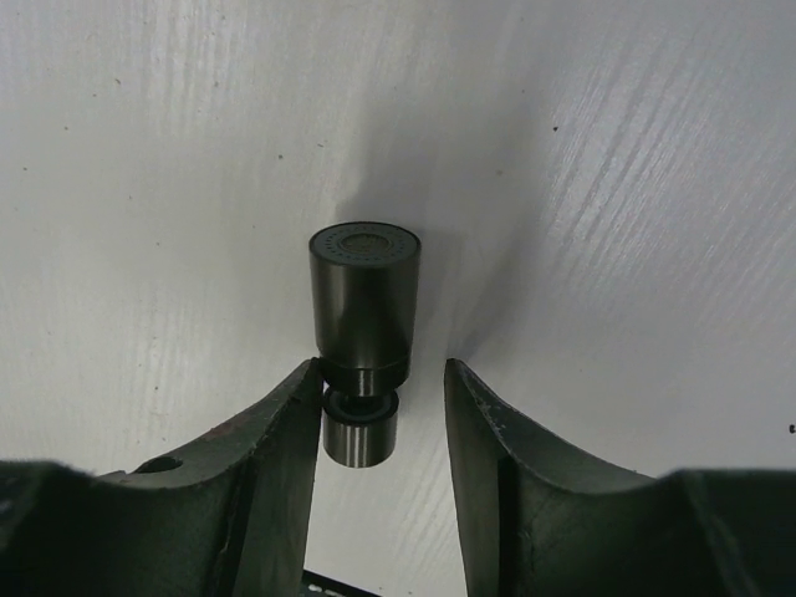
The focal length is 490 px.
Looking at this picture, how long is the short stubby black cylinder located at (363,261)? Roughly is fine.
approx. 5cm

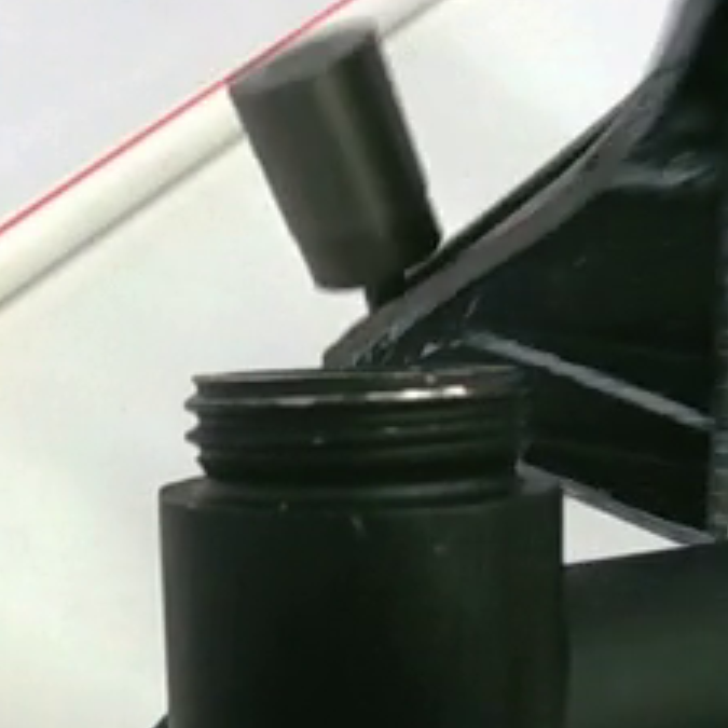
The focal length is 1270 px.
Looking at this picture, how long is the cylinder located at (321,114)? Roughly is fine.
approx. 5cm

